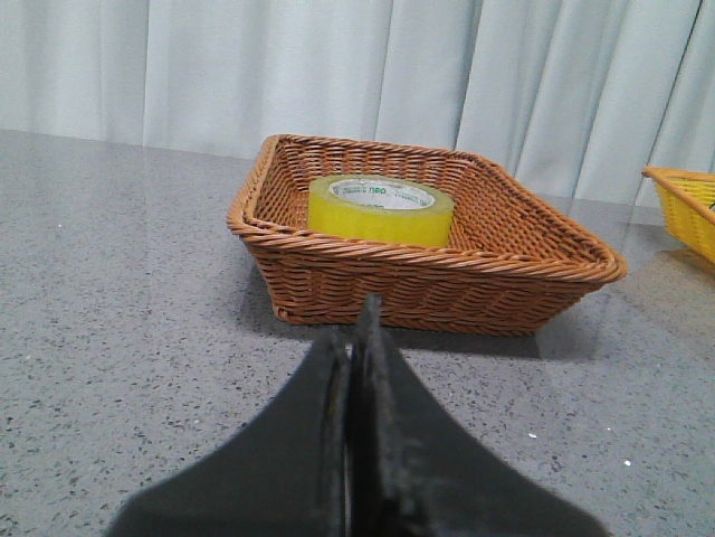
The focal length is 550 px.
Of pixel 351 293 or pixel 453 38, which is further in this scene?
pixel 453 38

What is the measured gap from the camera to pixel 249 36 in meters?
0.72

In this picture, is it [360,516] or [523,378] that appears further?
[523,378]

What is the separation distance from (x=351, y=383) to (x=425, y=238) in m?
0.28

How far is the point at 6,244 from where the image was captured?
0.41 m

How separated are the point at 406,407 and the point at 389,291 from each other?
236 millimetres

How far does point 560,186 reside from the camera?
81.5cm

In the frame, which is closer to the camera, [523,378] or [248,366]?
[248,366]

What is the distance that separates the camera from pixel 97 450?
0.23 meters

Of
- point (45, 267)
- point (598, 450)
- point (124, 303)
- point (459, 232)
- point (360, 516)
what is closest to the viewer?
point (360, 516)

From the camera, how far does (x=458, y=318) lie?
1.117 ft

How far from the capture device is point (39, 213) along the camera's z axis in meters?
0.47

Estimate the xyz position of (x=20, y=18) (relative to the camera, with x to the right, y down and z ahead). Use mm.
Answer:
(-429, -286, 700)

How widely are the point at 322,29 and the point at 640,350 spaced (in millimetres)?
547

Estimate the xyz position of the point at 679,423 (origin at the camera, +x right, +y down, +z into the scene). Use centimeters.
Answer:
(17.2, 9.6, 29.6)

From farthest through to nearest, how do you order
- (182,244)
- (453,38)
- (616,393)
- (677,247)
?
(453,38), (677,247), (182,244), (616,393)

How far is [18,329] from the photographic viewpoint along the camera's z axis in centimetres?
30.1

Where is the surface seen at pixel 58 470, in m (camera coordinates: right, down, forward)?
(-0.116, 0.087, 0.213)

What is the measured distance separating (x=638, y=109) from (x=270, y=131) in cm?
51.4

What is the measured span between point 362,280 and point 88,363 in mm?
148

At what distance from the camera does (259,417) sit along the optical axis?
0.08 m

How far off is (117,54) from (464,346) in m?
0.62

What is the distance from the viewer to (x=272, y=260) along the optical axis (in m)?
0.31
